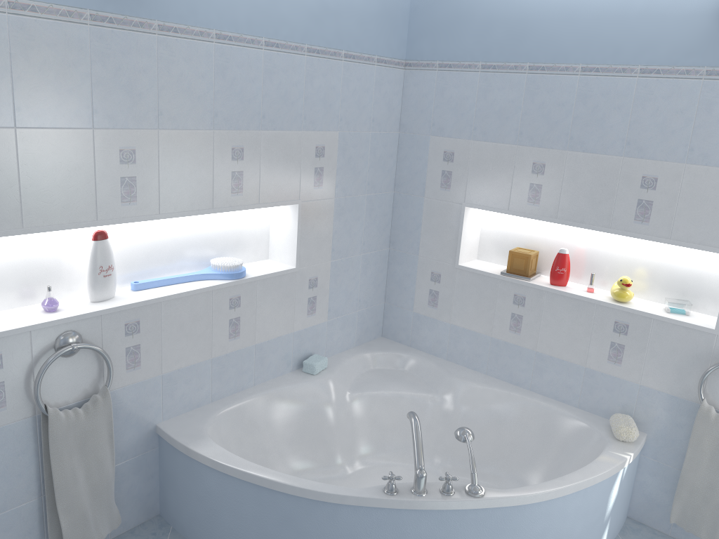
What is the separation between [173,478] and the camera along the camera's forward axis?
261 centimetres

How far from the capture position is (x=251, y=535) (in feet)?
7.93

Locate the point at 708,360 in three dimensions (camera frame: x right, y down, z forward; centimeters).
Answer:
(148, 38, 264)

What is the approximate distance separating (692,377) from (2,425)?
8.91 feet

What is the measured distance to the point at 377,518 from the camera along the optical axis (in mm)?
2282

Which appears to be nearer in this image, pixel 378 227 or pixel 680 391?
pixel 680 391

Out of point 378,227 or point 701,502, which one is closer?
point 701,502

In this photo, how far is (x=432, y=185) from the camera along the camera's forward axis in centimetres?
338

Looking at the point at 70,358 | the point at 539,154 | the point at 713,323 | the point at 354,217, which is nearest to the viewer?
the point at 70,358

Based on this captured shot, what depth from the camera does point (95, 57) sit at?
2.09 meters

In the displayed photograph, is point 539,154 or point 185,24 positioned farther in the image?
point 539,154

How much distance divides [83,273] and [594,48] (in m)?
2.34

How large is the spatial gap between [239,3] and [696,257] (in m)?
2.24

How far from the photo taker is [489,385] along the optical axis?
10.6ft

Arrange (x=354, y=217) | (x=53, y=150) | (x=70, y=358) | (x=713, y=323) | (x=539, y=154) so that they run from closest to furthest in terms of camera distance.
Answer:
1. (x=53, y=150)
2. (x=70, y=358)
3. (x=713, y=323)
4. (x=539, y=154)
5. (x=354, y=217)

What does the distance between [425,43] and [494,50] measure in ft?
1.34

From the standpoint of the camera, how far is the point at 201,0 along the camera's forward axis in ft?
7.70

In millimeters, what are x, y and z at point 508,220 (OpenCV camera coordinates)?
(799, -261, 3334)

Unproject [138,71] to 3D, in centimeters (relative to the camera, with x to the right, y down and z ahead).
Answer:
(-79, -71, 222)

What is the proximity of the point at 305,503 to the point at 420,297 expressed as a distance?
60.6 inches

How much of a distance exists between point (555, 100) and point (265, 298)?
1.64 meters

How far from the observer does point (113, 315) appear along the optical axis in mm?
2358

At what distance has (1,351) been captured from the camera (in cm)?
207
